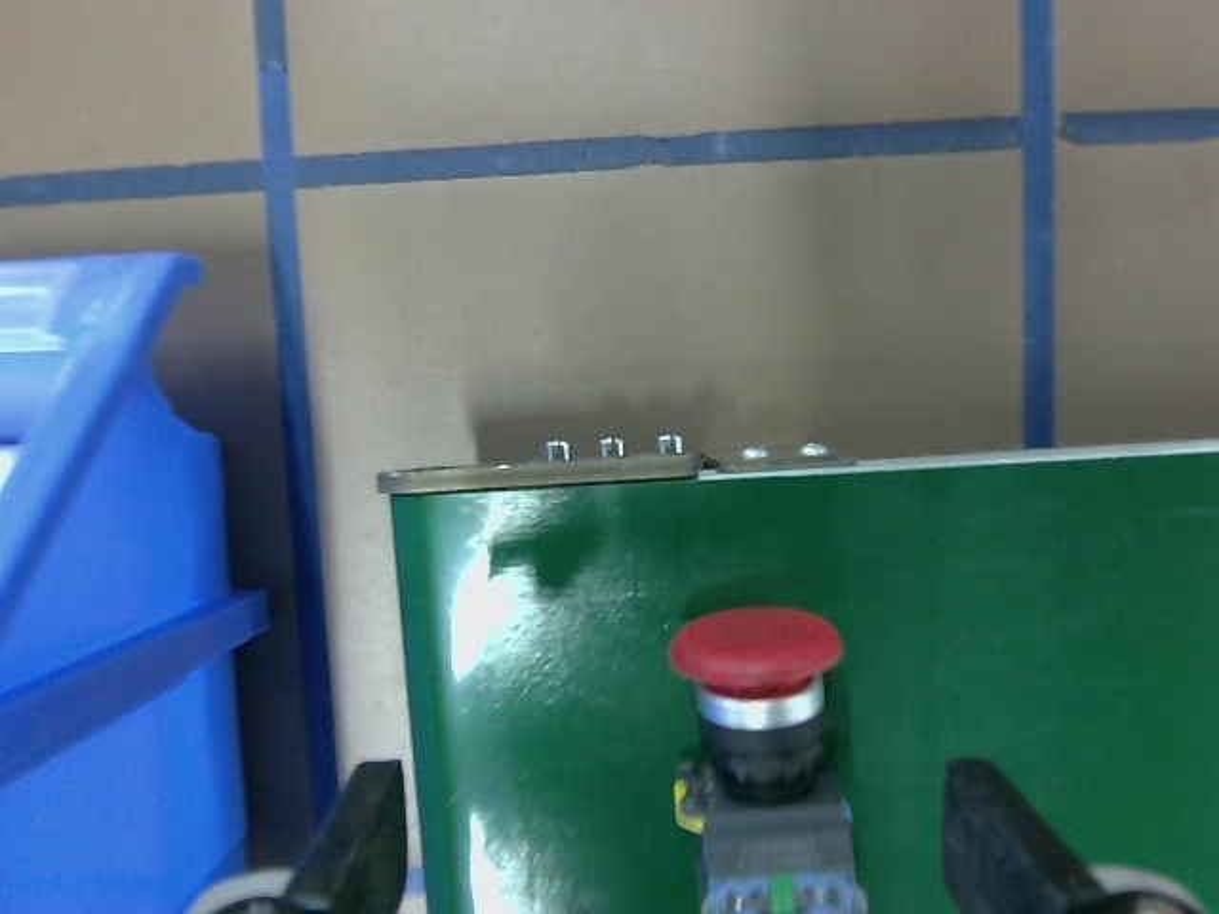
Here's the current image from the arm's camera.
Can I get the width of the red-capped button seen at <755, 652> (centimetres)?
roughly 2.2 centimetres
